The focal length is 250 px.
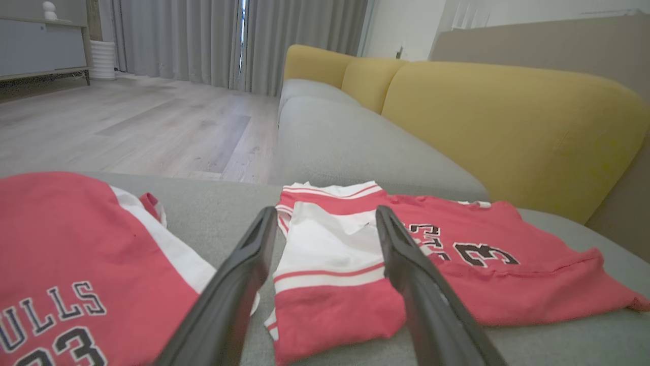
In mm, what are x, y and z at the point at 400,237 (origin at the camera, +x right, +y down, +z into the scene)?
(26, 15, 88)

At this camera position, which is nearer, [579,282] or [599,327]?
[599,327]

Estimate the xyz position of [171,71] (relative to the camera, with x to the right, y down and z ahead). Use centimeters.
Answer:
(-191.8, -153.4, 303.8)

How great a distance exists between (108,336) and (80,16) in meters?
3.41

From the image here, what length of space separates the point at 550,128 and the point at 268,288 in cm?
76.2

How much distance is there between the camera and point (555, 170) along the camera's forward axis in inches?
23.86

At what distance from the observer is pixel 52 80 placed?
1.99 meters

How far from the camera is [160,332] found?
0.14 metres

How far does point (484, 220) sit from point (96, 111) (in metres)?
2.18

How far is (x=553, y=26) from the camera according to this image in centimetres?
88.7

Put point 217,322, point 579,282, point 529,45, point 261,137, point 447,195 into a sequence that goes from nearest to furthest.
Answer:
point 217,322
point 579,282
point 447,195
point 529,45
point 261,137

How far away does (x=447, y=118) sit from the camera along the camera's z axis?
96.4cm

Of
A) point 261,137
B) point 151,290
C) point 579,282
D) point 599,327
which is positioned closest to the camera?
point 151,290

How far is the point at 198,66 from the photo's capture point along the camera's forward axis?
10.027 feet

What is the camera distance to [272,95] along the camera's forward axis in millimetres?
3338

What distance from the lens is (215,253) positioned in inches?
8.78

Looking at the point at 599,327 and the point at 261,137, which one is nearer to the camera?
the point at 599,327

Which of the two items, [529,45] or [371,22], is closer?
[529,45]

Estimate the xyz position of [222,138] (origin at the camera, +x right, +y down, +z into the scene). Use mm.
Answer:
(-651, -358, 1569)

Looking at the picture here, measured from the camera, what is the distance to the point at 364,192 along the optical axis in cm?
38.4

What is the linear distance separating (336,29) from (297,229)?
3.54 m

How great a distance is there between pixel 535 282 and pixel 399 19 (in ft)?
8.28

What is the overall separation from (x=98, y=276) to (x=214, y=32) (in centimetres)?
360.4
